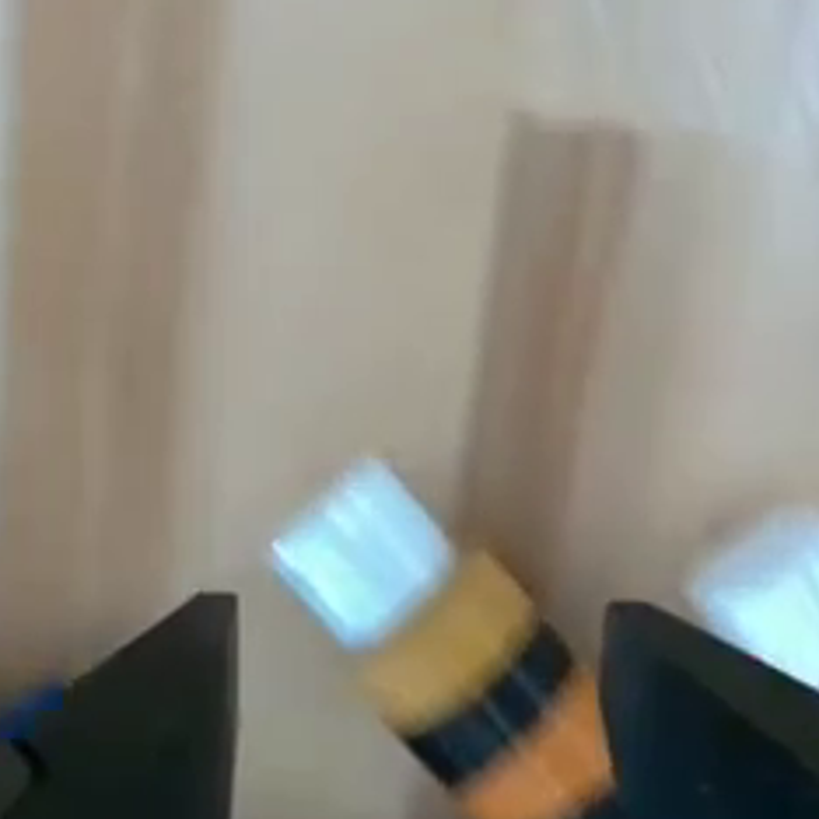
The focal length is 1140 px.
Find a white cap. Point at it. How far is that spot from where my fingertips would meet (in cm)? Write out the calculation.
Where the fingertips would meet: at (424, 644), depth ≈ 10.9 cm
White cap: at (365, 554), depth ≈ 19.3 cm
Forward = object depth - fingertip depth = 19.3 - 10.9 = 8.4 cm
Right of the fingertips ≈ -0.2 cm
Down from the fingertips ≈ -0.1 cm
Total distance = √(forward² + right² + down²) = √(8.4² + (-0.2)² + (-0.1)²) = 8.4 cm
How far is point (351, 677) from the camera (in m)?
0.221
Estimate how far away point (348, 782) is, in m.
0.226
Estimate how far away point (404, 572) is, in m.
0.192
